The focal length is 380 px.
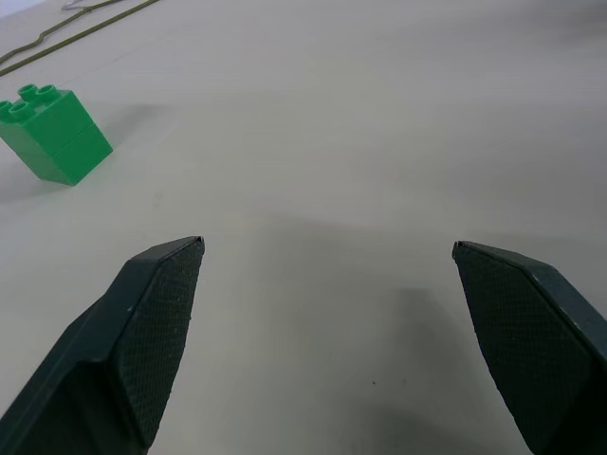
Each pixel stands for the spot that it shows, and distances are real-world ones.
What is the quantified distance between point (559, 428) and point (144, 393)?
0.231ft

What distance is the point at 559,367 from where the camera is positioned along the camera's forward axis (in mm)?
62

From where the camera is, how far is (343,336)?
0.108 m

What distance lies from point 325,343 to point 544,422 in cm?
5.7

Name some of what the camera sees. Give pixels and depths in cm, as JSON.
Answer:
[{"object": "green cube", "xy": [55, 131], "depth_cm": 20.0}]

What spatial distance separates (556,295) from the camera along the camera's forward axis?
0.066m

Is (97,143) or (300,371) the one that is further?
(97,143)

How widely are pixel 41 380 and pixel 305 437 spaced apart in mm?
62

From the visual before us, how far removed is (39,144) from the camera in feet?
0.640

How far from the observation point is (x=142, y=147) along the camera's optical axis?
0.221m

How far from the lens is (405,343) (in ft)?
0.335

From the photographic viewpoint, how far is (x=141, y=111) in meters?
0.259

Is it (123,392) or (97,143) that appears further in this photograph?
(97,143)

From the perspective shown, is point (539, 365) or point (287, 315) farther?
point (287, 315)

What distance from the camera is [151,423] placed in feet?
0.214

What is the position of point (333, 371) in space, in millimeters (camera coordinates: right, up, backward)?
(8, -39, -102)

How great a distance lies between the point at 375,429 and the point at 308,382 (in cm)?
2.1

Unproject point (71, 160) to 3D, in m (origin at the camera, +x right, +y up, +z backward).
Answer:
(-0.131, 0.039, -0.209)
